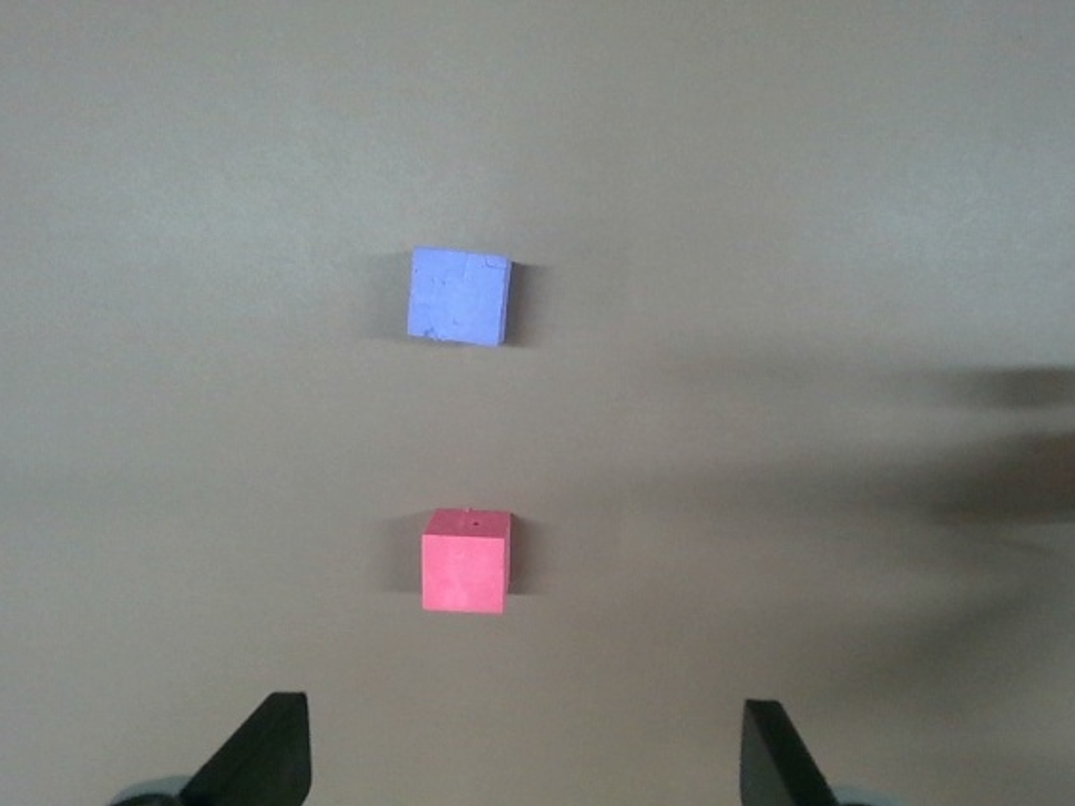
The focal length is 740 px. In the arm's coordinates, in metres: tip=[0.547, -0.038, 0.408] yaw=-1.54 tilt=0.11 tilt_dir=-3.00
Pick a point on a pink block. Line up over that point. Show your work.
Pink block: pixel (467, 541)
Spot straight below the gripper: (552, 438)
Error right in the picture: about -0.062 m
Error up in the picture: about -0.064 m
Picture right, in the arm's axes = (cos(yaw), sin(yaw)) = (cos(-1.54), sin(-1.54)) = (0.031, -1.000)
Picture up, in the arm's axes = (-sin(yaw), cos(yaw)) = (1.000, 0.031)
Move = error right * picture right + error up * picture up = -0.062 * (0.031, -1.000) + (-0.064) * (1.000, 0.031) = (-0.066, 0.060) m
New position = tip + move = (0.547, -0.038) + (-0.066, 0.060) = (0.481, 0.022) m
Length of the move = sqrt((-0.066)^2 + 0.060^2) = 0.089 m
Lined up already (within 0.02 m)? 0.089 >= 0.02, so no
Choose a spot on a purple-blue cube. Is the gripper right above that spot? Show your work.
Purple-blue cube: pixel (459, 289)
Spot straight below the gripper: (552, 438)
Error right in the picture: about -0.058 m
Error up in the picture: about 0.112 m
Picture right, in the arm's axes = (cos(yaw), sin(yaw)) = (cos(-1.54), sin(-1.54)) = (0.031, -1.000)
Picture up, in the arm's axes = (-sin(yaw), cos(yaw)) = (1.000, 0.031)
Move = error right * picture right + error up * picture up = -0.058 * (0.031, -1.000) + 0.112 * (1.000, 0.031) = (0.110, 0.061) m
New position = tip + move = (0.547, -0.038) + (0.110, 0.061) = (0.657, 0.023) m
Length of the move = sqrt(0.110^2 + 0.061^2) = 0.126 m
Lined up (within 0.02 m)? 0.126 >= 0.02, so no
